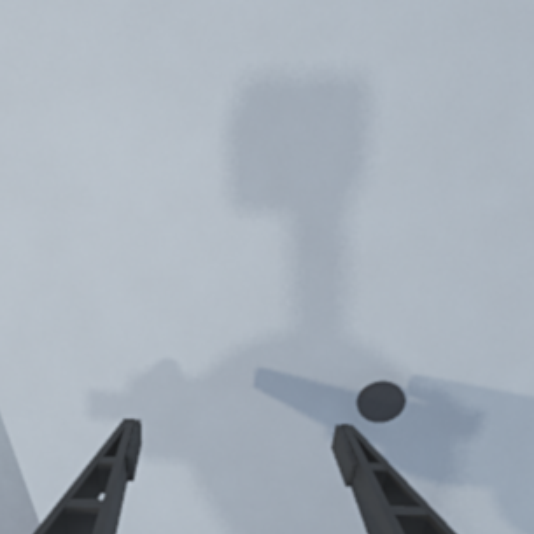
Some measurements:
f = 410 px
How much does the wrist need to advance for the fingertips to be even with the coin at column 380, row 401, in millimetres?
41 millimetres

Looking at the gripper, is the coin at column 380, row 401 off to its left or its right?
Right

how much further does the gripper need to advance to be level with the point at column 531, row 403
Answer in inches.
1.6 inches

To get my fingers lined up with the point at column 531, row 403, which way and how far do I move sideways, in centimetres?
11.7 centimetres right

